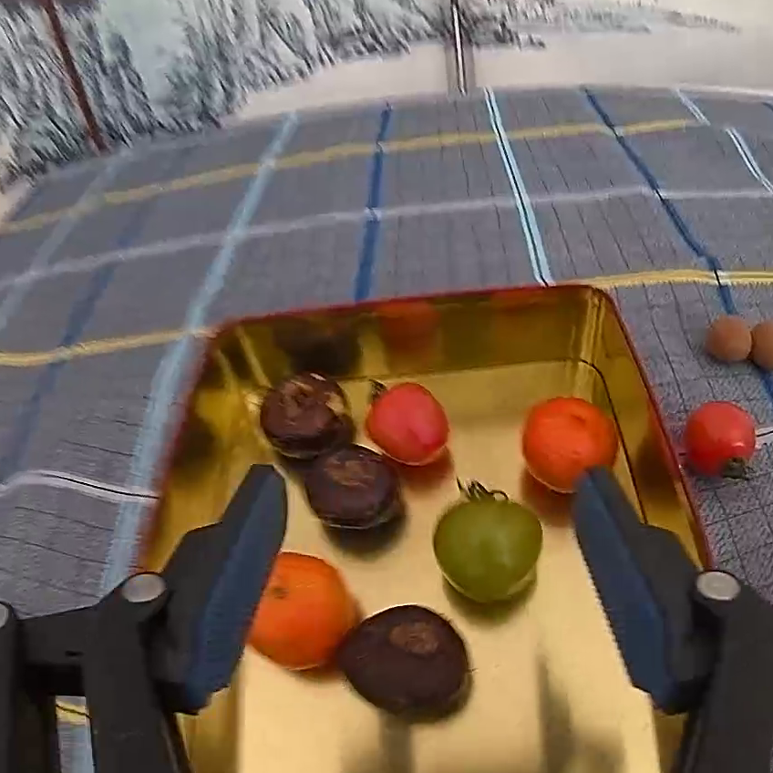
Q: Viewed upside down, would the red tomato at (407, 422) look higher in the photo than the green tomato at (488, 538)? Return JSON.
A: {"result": "no"}
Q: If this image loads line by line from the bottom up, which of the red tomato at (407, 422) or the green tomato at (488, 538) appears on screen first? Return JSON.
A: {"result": "the green tomato"}
